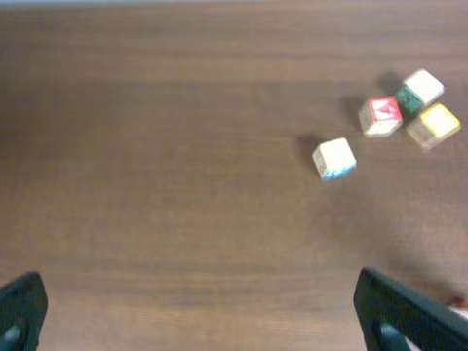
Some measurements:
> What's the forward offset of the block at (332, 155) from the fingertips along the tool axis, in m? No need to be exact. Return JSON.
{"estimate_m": 0.24}
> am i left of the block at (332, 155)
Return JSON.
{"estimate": true}
